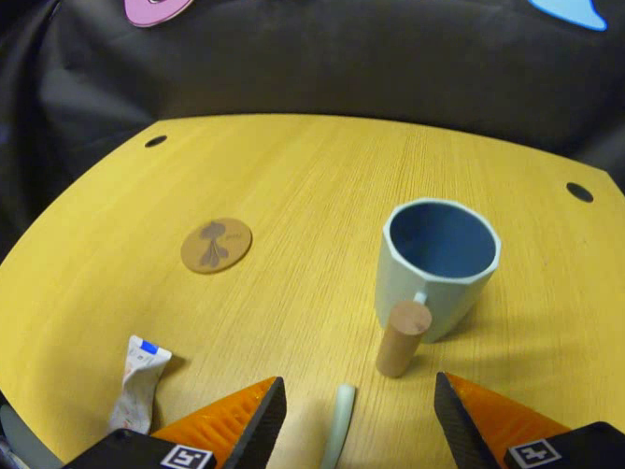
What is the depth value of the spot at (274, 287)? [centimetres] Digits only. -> 27.9
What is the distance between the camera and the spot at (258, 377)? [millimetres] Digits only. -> 213
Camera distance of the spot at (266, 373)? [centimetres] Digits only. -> 21.5
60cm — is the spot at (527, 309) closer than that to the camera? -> Yes.
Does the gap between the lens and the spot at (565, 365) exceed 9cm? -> Yes.
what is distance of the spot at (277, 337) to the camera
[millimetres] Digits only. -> 239
